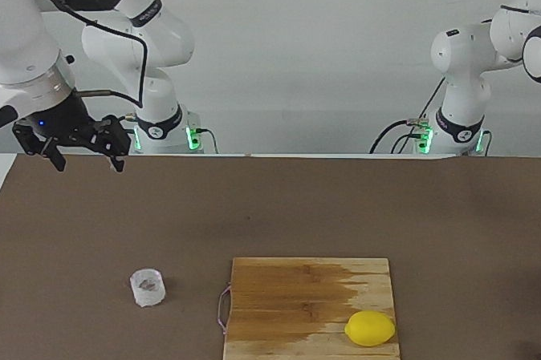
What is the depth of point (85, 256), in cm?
105.7
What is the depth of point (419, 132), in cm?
144.3
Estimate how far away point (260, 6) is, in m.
1.571
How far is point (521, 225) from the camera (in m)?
1.118
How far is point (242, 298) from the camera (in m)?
0.982
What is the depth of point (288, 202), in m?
1.161
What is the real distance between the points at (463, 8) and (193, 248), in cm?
120.5
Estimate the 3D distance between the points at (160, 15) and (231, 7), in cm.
57.3
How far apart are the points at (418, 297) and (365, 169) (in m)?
0.377
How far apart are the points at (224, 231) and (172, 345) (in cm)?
28.7
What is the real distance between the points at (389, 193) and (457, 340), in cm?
39.4
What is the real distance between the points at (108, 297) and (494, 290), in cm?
79.0
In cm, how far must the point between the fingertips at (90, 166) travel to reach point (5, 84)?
21.9
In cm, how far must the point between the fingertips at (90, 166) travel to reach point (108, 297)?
33.1
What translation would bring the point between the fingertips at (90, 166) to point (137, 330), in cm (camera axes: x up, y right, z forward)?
-28.8, 1.0, 19.2
